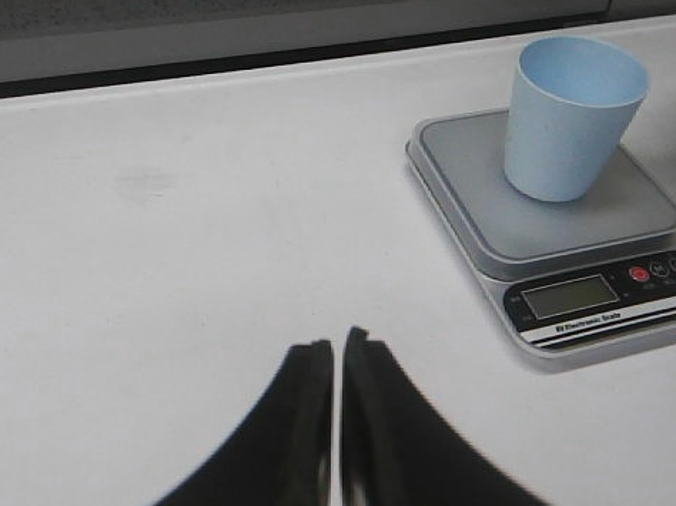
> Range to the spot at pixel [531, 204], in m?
Maybe 0.445 m.
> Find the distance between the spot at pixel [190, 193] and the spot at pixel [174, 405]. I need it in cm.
approx 17.0 cm
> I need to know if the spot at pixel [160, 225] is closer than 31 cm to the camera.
No
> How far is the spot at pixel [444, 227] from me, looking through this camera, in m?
Close to 0.478 m.
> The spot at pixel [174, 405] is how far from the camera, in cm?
Its depth is about 37.7 cm.
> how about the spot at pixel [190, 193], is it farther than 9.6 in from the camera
Yes
